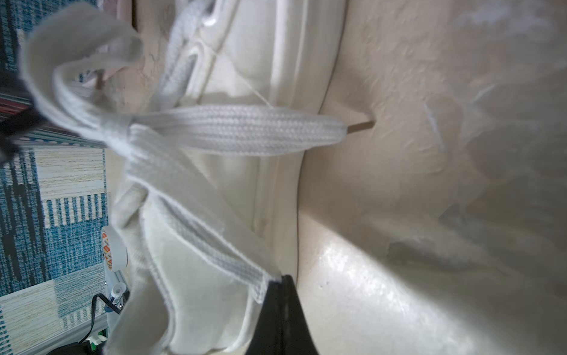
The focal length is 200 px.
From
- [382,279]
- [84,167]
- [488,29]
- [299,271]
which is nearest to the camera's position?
[488,29]

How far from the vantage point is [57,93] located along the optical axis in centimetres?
6.9

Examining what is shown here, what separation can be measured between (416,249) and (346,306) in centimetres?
5.2

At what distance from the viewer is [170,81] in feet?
0.266

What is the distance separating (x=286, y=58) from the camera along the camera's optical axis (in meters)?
0.076

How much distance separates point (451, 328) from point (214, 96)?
132mm

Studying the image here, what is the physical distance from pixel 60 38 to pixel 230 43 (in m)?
0.064

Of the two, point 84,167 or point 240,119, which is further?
point 84,167

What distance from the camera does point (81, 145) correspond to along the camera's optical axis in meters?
0.355

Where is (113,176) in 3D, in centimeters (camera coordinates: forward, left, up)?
(42.7, 36.0, 0.3)

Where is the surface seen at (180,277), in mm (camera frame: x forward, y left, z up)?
(82, 41, -37)

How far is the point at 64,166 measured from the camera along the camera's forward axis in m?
0.465

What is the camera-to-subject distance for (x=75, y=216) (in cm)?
51.4

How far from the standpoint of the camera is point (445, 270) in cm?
8.6

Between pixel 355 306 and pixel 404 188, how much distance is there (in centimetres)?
6.8

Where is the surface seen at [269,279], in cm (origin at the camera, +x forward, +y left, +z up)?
(8.6, 0.6, -4.0)

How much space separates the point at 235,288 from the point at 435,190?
0.307ft

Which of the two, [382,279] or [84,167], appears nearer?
[382,279]

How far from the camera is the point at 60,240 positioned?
1.662ft

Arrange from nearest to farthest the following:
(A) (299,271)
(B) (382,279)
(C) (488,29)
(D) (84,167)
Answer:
1. (C) (488,29)
2. (B) (382,279)
3. (A) (299,271)
4. (D) (84,167)

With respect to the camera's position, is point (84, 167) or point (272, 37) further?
point (84, 167)

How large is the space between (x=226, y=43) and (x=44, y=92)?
64mm

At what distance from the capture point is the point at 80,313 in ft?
1.956
